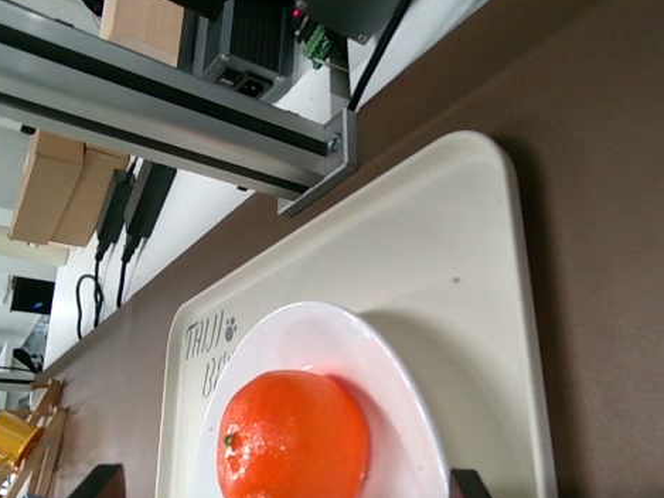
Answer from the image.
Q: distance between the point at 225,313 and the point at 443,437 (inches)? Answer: 9.7 in
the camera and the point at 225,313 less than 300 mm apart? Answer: No
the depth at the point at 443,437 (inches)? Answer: 8.8 in
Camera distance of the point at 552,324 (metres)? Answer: 0.198 m
